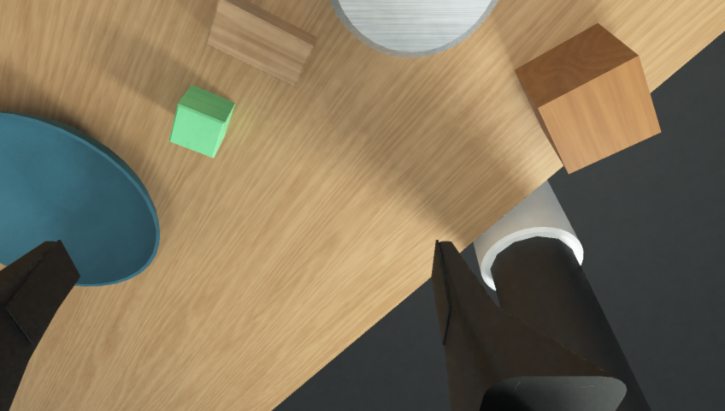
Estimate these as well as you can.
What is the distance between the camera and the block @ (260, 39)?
28 centimeters

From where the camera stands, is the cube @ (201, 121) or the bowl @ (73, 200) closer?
the cube

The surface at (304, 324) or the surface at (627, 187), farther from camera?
the surface at (627, 187)

